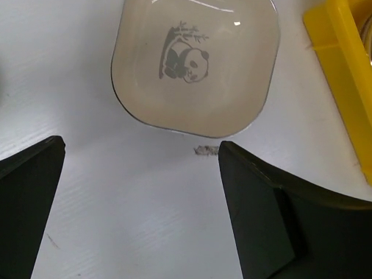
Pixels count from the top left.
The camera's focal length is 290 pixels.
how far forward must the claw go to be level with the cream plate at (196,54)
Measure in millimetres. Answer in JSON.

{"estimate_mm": 140}

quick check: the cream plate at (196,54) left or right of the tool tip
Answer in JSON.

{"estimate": "right"}

